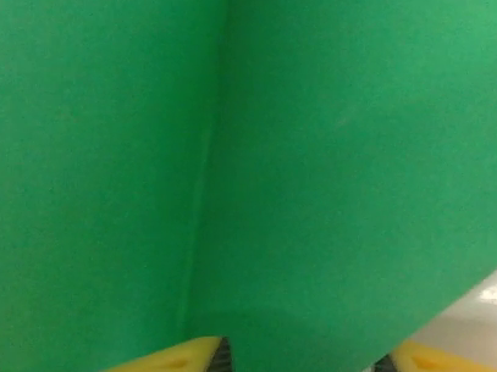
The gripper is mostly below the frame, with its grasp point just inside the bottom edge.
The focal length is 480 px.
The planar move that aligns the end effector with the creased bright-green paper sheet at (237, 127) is 1.6 cm to the left and 3.1 cm up.
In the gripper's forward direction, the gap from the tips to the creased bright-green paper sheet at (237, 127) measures 4.7 cm.
